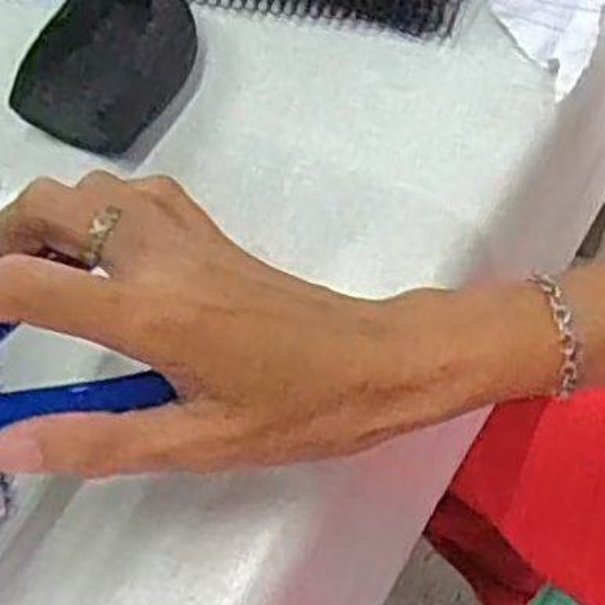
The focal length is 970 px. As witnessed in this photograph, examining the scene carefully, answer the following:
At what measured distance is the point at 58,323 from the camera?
290 mm

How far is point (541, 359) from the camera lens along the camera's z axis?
0.320 metres

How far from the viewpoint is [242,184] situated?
0.415m

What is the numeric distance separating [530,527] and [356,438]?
284 mm

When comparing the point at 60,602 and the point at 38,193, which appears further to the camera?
the point at 60,602

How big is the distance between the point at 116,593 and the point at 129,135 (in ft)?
0.625

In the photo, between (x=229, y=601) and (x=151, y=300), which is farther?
(x=229, y=601)

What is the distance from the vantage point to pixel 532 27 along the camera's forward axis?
41.4 cm

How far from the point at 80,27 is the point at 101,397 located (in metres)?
0.204

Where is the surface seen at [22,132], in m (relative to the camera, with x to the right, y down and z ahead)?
(-0.122, -0.076, 0.451)

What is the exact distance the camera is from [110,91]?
1.437ft

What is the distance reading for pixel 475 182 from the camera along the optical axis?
39.5cm

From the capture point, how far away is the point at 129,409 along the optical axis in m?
0.308

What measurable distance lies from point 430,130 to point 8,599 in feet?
0.786

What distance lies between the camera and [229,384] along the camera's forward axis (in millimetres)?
302

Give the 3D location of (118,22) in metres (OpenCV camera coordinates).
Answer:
(-0.080, -0.124, 0.442)

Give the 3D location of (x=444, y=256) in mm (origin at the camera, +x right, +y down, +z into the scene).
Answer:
(57, -19, 386)

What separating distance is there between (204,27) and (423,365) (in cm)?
21.2

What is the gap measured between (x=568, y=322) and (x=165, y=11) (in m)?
0.236

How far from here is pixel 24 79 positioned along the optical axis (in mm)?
439

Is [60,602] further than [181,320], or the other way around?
[60,602]
